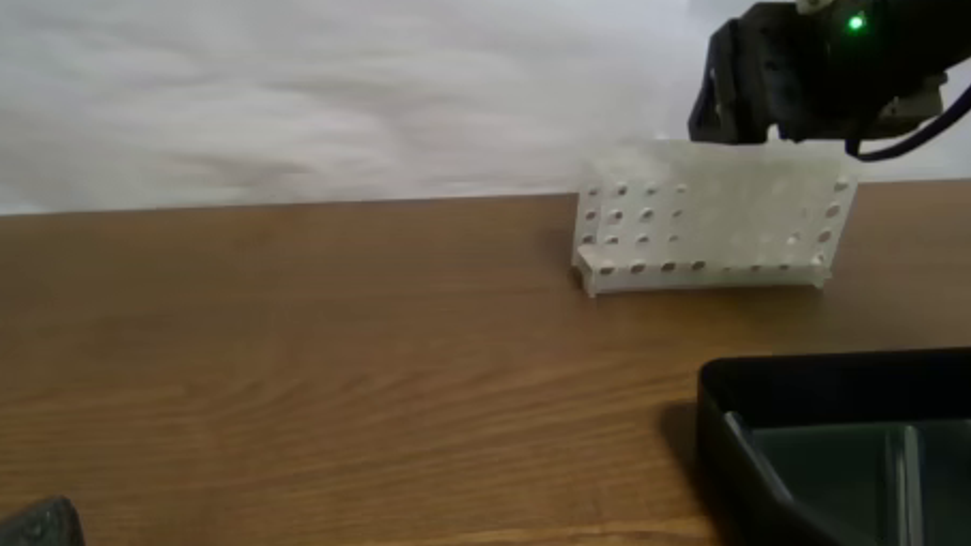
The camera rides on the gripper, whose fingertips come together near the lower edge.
Which way is the tray located at (815, 382) from the fingertips, left or right, and how far? Roughly is fine.
Right by 191 millimetres.

Distance the end effector must still advance to come level with the tray located at (815, 382)? Roughly is fine.
237 millimetres.

